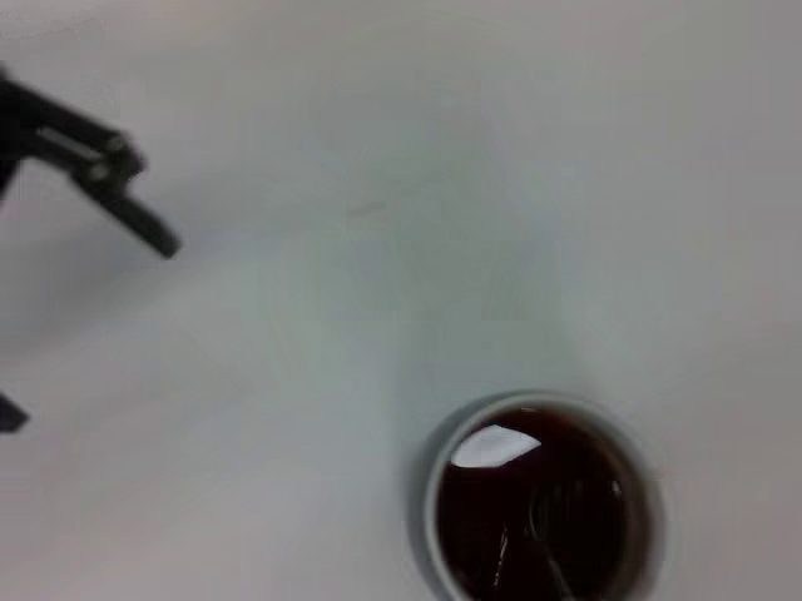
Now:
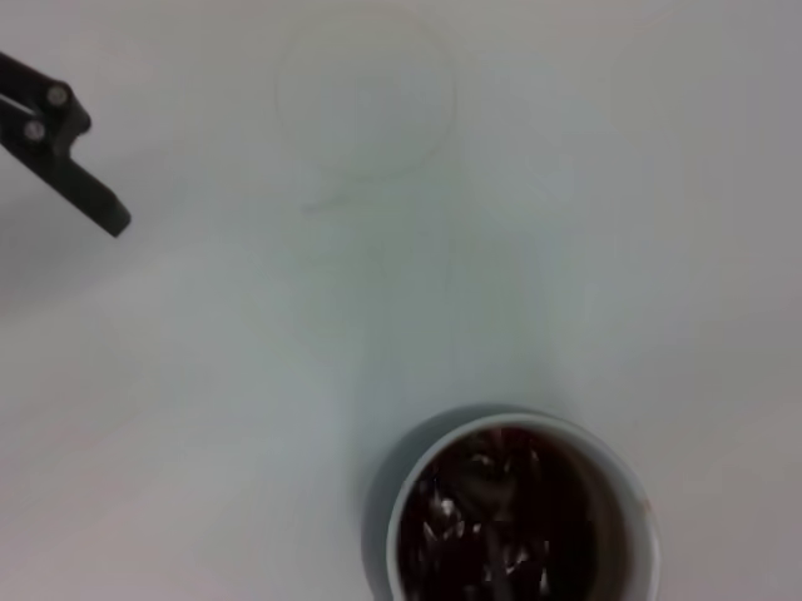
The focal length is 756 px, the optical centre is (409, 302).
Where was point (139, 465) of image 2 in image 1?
[206, 453]
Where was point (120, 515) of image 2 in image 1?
[190, 498]
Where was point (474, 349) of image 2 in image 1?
[506, 346]
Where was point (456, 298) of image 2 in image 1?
[489, 299]
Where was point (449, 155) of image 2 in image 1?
[481, 168]
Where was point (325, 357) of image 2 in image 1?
[369, 355]
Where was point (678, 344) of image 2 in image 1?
[701, 339]
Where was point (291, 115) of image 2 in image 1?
[336, 137]
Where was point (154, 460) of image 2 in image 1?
[219, 448]
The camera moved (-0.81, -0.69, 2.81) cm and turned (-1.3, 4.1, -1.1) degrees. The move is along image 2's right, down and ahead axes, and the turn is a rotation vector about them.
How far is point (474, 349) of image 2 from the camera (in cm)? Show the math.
In image 1: (506, 346)
Lens distortion: small
With the camera's turn undone = (506, 346) rotated by (1.3, -4.1, 1.1) degrees = (451, 330)
Shift in x = 451 - 474 = -23 px
Pixels from centre = 451 - 409 = 42 px
Depth = (focal length * move right - pixels from centre * move ahead) / shift = (756 * (-0.81) - 42 * 2.81) / (-23) = (-612.36 - 118.02) / (-23) = -730.38 / (-23) = 31.8 cm
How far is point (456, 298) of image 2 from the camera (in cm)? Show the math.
In image 1: (489, 299)
Lens distortion: small
With the camera's turn undone = (489, 299) rotated by (1.3, -4.1, 1.1) degrees = (435, 283)
Shift in x = 435 - 456 = -21 px
Pixels from centre = 435 - 409 = 26 px
Depth = (focal length * move right - pixels from centre * move ahead) / shift = (756 * (-0.81) - 26 * 2.81) / (-21) = (-612.36 - 73.06) / (-21) = -685.42 / (-21) = 32.6 cm
